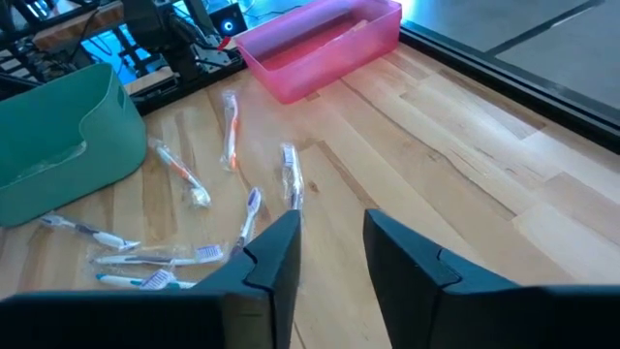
**Question:** State how much farther from the camera point (73, 32) is than point (172, 111).
**Answer:** 73.4cm

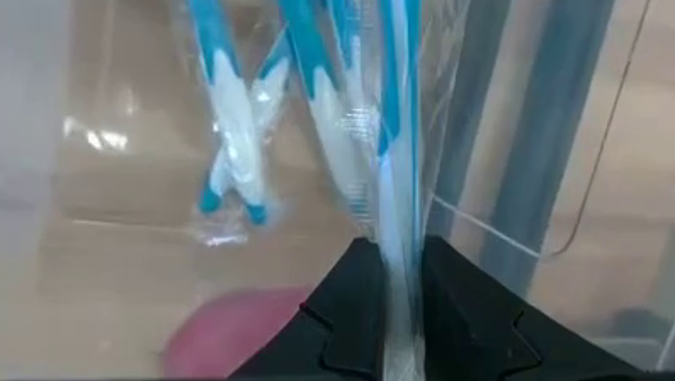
**Question:** State how much farther from the camera point (669, 118) is than point (58, 135).
**Answer:** 8.8cm

